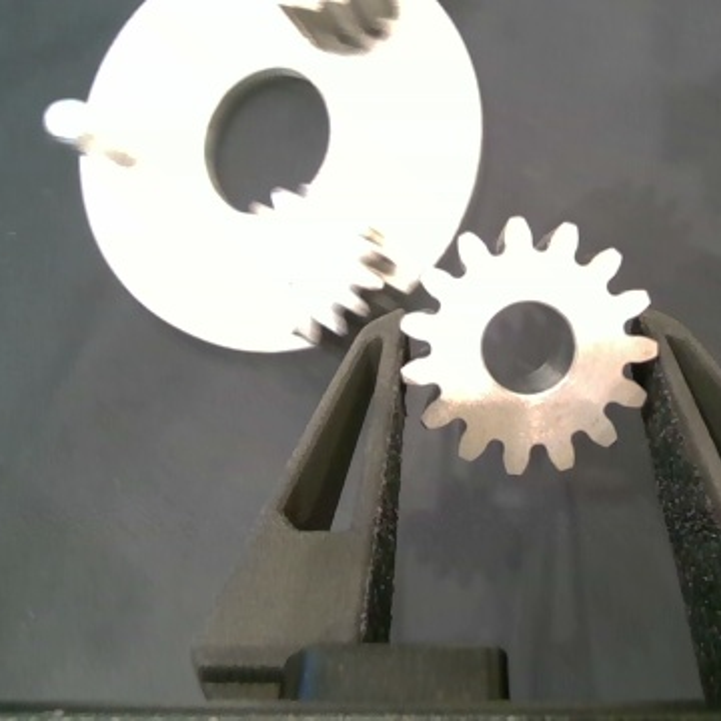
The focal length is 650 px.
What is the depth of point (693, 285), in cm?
19.5
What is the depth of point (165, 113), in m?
0.219
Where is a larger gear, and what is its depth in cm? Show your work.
Pixel: (535, 273)
Opposite edges: (465, 419), (614, 251)
Span in pixels = √((614 − 465)² + (419 − 251)²) = 225 px
Actual span ≈ 3.6 cm
Distance from the camera = focal length × actual span / span in pixels = 650 × 3.6 / 225 = 10.4 cm
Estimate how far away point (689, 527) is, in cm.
8.9
